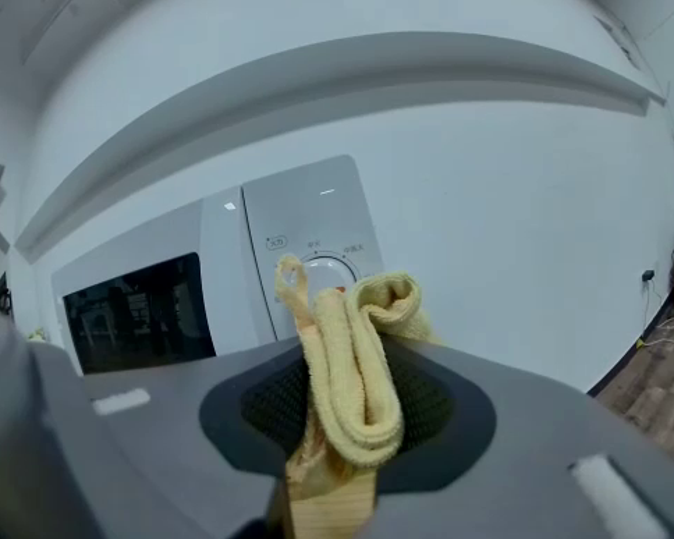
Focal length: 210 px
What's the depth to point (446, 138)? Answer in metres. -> 0.497 metres, roughly.
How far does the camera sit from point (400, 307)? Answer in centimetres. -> Roughly 9.8 centimetres.
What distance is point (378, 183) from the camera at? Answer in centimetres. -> Maybe 52.4 centimetres.
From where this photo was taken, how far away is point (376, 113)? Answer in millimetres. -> 512 millimetres.
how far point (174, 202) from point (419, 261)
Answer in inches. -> Best guess: 30.6 inches.
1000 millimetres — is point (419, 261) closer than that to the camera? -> yep
